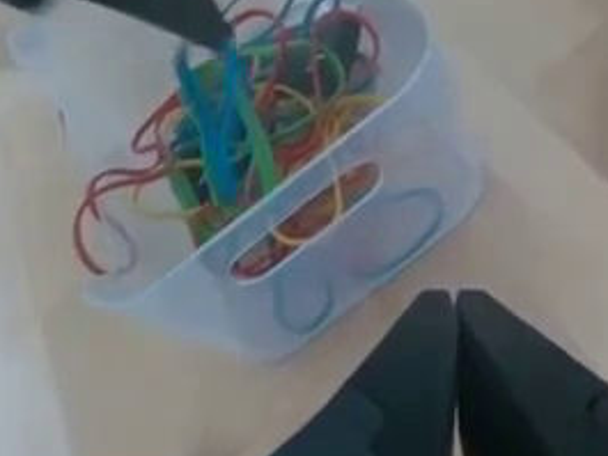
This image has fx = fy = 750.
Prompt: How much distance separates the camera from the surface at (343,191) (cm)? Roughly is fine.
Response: approximately 24 centimeters

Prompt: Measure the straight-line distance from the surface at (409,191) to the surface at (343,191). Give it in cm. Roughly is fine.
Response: approximately 3 centimeters

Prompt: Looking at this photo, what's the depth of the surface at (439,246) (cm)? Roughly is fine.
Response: approximately 28 centimeters

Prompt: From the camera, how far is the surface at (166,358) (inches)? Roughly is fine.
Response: approximately 13 inches

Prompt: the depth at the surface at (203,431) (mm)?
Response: approximately 292 millimeters

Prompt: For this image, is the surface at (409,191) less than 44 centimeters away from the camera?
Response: yes

